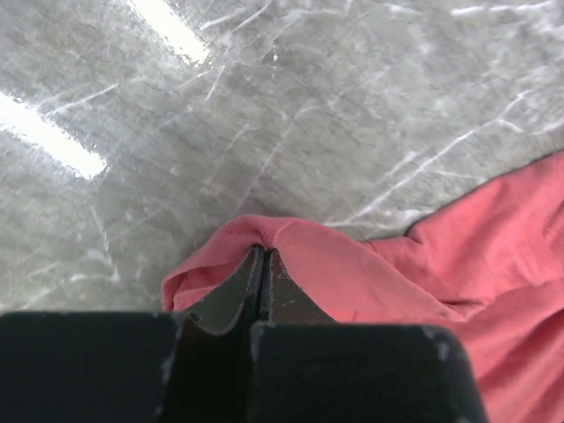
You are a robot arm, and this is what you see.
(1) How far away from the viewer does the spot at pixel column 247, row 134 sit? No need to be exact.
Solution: Approximately 19 centimeters.
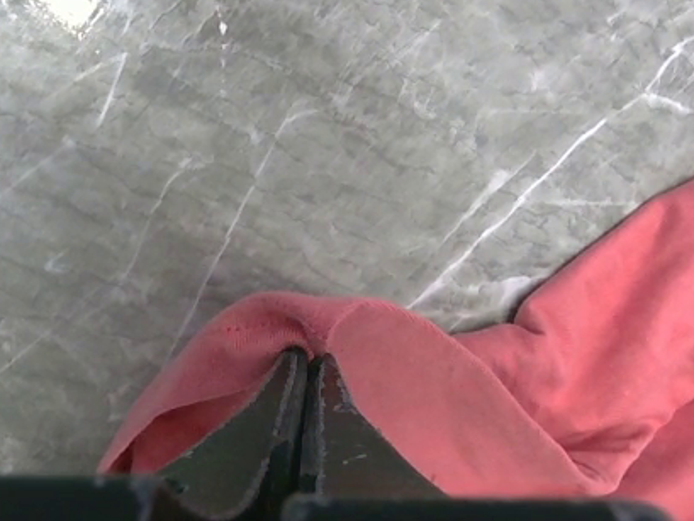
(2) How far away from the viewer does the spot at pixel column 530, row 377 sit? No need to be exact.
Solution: Approximately 25 centimeters.
